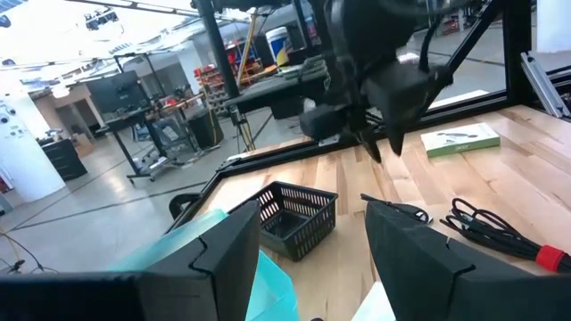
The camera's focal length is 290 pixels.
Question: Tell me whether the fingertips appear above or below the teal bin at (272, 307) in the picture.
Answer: above

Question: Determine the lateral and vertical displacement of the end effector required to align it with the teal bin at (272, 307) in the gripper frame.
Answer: left: 26mm, down: 181mm

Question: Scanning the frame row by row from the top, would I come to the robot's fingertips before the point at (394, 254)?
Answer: yes

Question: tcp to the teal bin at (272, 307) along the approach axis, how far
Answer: about 128mm

